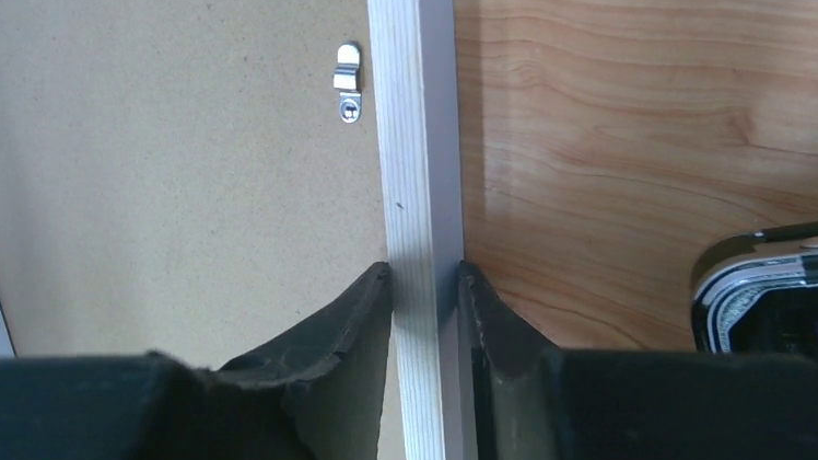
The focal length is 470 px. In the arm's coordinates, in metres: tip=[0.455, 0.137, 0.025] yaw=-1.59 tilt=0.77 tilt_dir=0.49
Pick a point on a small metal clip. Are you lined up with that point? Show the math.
Small metal clip: at (349, 52)
Where the gripper would land if it went straight down: (420, 275)
Error right in the picture ≈ -0.020 m
Error up in the picture ≈ 0.069 m
Picture right, in the arm's axes = (cos(yaw), sin(yaw)) = (cos(-1.59), sin(-1.59)) = (-0.019, -1.000)
Picture up, in the arm's axes = (-sin(yaw), cos(yaw)) = (1.000, -0.019)
Move = error right × picture right + error up × picture up = -0.020 × (-0.019, -1.000) + 0.069 × (1.000, -0.019) = (0.069, 0.019) m
Target = tip + move = (0.455, 0.137) + (0.069, 0.019) = (0.524, 0.156) m
Distance to move = √(0.069² + 0.019²) = 0.072 m
Lined up (within 0.02 m)? 0.072 ≥ 0.02, so no
